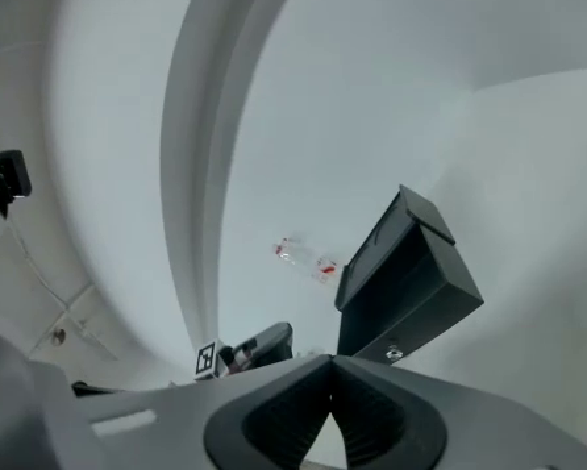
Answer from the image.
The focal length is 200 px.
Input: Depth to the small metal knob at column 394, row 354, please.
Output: Approximately 20.0 centimeters.
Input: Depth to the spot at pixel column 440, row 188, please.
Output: Approximately 32.5 centimeters.
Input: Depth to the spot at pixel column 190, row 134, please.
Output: Approximately 62.2 centimeters.
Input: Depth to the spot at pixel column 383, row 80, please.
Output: Approximately 40.4 centimeters.
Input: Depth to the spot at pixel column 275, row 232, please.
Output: Approximately 74.0 centimeters.
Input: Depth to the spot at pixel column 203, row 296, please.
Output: Approximately 116.9 centimeters.
